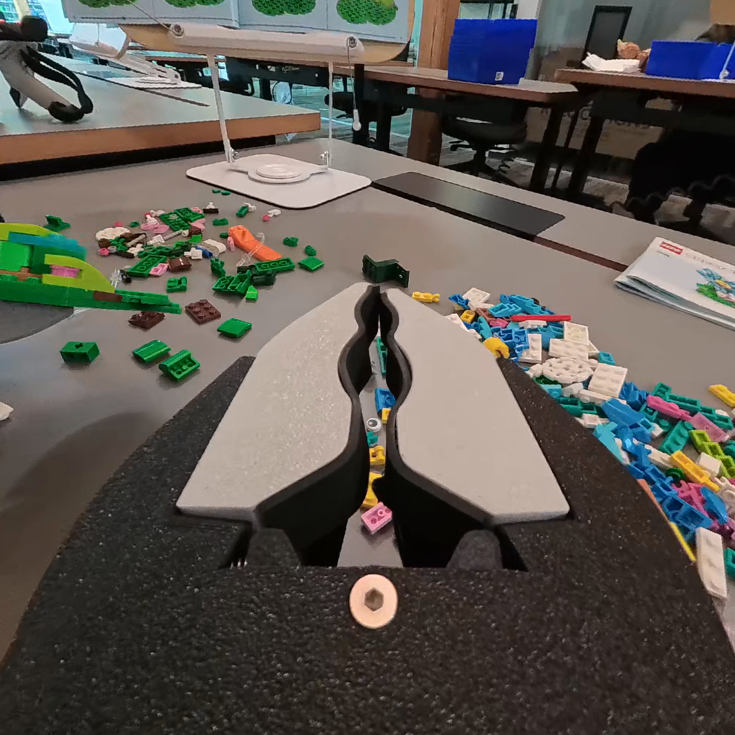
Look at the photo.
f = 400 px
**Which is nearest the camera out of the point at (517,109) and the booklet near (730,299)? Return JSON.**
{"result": "booklet near (730,299)"}

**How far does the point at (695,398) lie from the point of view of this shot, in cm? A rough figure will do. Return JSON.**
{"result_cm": 25}

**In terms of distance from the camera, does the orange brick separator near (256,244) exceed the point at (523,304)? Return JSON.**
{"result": true}

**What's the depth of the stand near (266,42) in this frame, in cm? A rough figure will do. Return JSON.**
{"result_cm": 42}

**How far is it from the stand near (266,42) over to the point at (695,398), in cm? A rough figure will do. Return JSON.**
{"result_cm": 53}

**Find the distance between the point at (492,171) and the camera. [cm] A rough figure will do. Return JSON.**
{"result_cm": 273}

